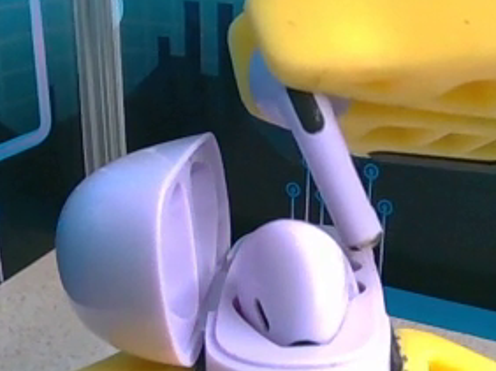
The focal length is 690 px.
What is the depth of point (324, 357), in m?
0.069
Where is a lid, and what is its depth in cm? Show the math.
Pixel: (145, 222)
Endpoints: (143, 150), (143, 357)
Span in pixels = 357 − 150 = 207 px
Actual span ≈ 2.4 cm
Distance from the camera = focal length × actual span ÷ span in pixels = 690 × 2.4 ÷ 207 = 8.0 cm
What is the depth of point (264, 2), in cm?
8.8
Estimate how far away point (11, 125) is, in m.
0.745
